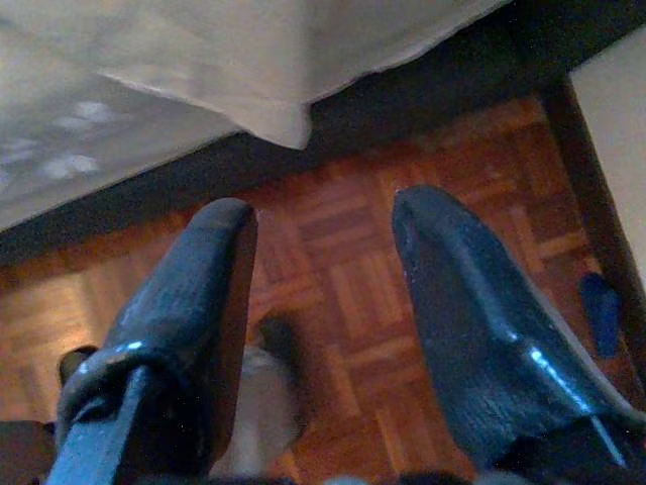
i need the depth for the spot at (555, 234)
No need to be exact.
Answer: 74 cm.
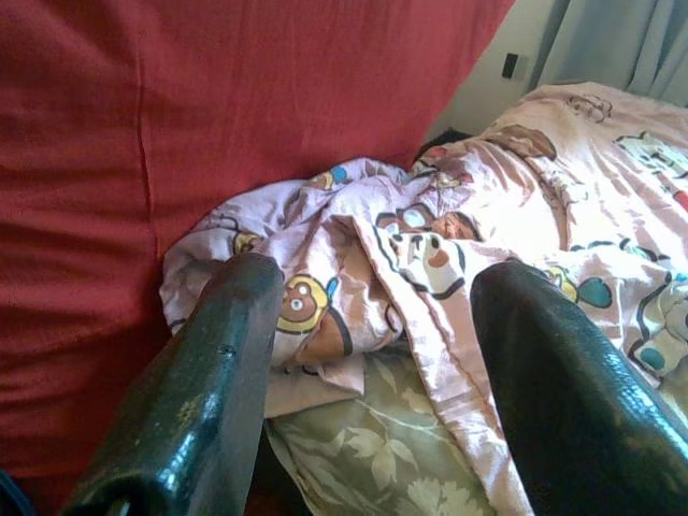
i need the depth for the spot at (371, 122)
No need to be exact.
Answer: 72 cm.
